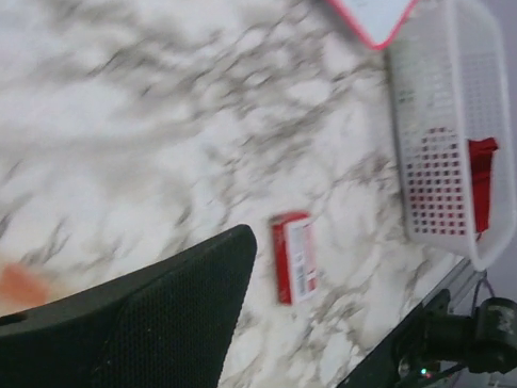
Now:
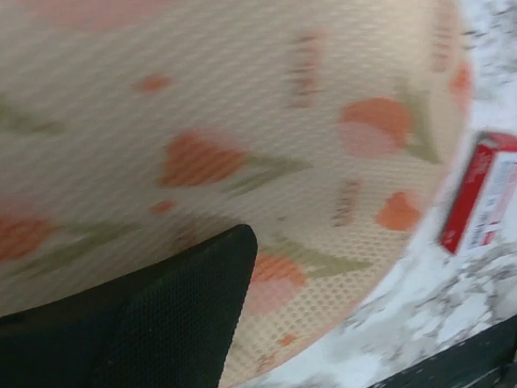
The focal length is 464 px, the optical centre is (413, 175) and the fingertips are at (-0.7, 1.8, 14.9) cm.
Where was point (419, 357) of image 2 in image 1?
out of view
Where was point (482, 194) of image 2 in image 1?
[290, 255]
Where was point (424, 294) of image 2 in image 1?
[290, 347]
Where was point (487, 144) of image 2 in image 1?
[277, 223]
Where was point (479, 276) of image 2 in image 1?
[328, 319]
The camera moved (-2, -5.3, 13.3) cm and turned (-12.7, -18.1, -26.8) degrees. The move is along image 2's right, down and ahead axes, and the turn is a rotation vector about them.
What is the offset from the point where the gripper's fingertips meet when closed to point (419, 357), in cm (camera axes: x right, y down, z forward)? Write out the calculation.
Same point in image 1: out of view, so can't triangulate
Estimated depth ≈ 33.7 cm
Right of the camera = (x − centre x) × depth / focal length = (419 − 413) × 33.7 / 464 = 0.4 cm
Down from the camera = (y − centre y) × depth / focal length = (357 − 175) × 33.7 / 464 = 13.2 cm
Offset = (right, down, depth) − fingertips = (0.4, 13.2, 33.7) − (-0.7, 1.8, 14.9) = (1.1, 11.4, 18.8) cm
Between the fingers? no
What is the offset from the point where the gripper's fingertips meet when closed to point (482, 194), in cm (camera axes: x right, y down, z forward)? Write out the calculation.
Same point in image 1: (290, 255)
Lens distortion: small
Corrected for the turn = (290, 255) rotated by (12.7, 18.1, 26.8) degrees = (437, 125)
Shift in y = 125 − 194 = -69 px
Pixels from centre = 125 − 175 = -50 px
Depth = (focal length × move down − pixels from centre × move ahead) / shift = (464 × (-5.3) − (-50) × 13.3) / (-69) = (-2459.2 − (-665)) / (-69) = -1794.2 / (-69) = 26.0 cm
Right of the camera = (x − centre x) × depth / focal length = (482 − 413) × 26.0 / 464 = 3.9 cm
Down from the camera = (y − centre y) × depth / focal length = (194 − 175) × 26.0 / 464 = 1.1 cm
Offset = (right, down, depth) − fingertips = (3.9, 1.1, 26.0) − (-0.7, 1.8, 14.9) = (4.6, -0.7, 11.1) cm
Between the fingers? no
